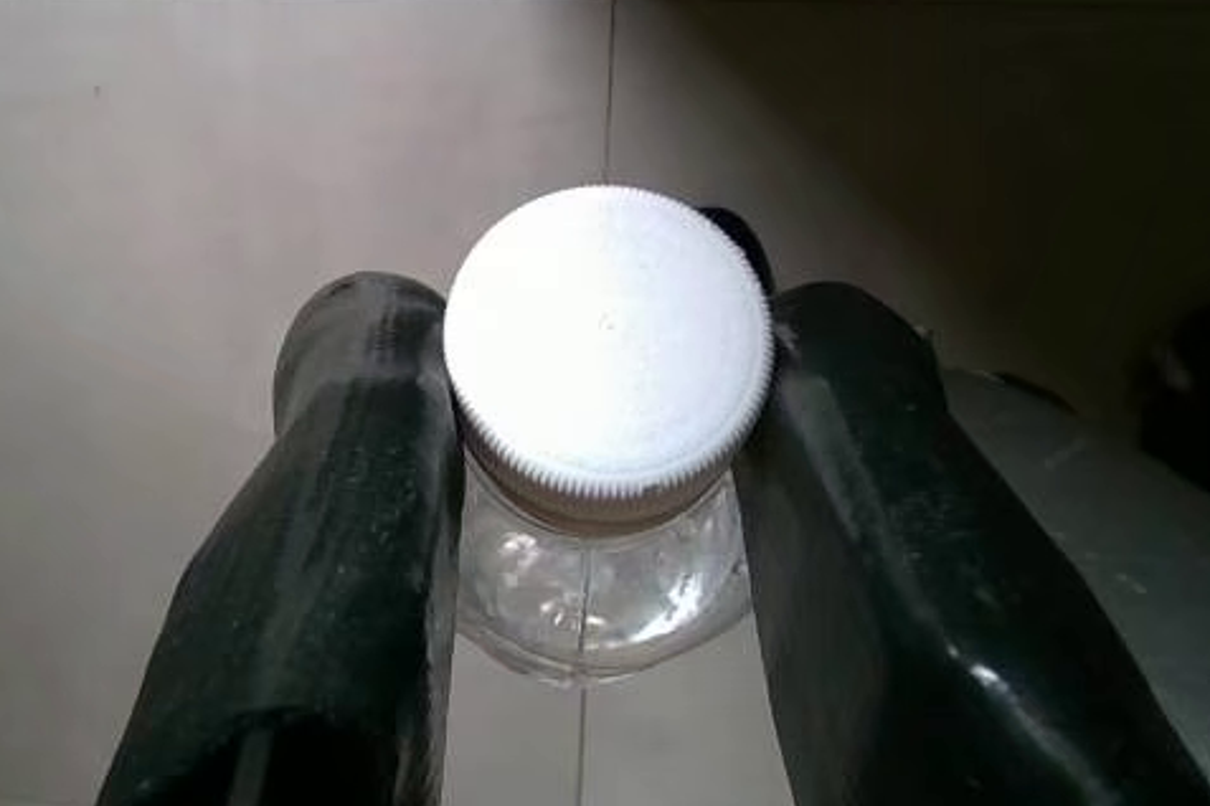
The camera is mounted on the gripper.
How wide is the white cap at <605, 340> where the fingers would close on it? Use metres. 0.026m
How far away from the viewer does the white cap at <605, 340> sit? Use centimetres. 8.4cm
